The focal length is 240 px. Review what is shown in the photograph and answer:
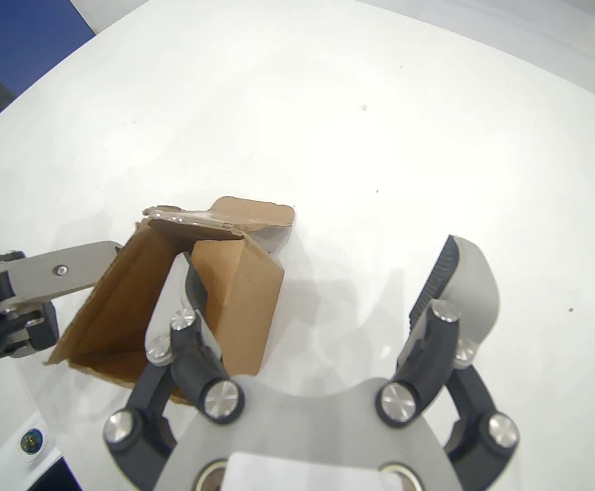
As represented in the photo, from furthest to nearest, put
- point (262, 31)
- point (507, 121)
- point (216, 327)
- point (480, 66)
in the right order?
1. point (262, 31)
2. point (480, 66)
3. point (507, 121)
4. point (216, 327)

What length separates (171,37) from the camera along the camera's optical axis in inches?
14.04

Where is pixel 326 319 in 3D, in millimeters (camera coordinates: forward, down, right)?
(186, 57, 24)

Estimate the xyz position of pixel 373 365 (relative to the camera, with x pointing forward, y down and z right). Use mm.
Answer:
(171, 86, 56)

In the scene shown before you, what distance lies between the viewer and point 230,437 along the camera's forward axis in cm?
5.4

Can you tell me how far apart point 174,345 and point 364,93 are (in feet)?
0.981

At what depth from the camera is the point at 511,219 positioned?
0.633 feet

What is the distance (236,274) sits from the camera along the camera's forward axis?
122mm

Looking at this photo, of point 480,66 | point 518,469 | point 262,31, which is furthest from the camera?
point 262,31

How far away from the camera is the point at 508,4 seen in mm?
1299

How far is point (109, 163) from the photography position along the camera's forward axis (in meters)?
0.274

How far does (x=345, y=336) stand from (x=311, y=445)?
0.444ft

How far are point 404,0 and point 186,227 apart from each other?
218.4cm

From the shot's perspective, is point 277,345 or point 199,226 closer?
point 199,226

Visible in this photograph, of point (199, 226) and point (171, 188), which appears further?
point (171, 188)

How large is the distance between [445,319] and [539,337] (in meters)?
0.161

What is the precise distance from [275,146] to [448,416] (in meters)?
0.269

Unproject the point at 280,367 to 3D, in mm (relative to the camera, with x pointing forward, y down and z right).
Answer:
(179, 91, -11)

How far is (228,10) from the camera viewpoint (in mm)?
367

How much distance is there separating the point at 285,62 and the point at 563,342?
0.398 meters

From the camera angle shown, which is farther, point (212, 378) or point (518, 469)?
point (518, 469)

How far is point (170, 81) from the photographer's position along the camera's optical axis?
314 millimetres

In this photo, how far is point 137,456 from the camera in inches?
2.40
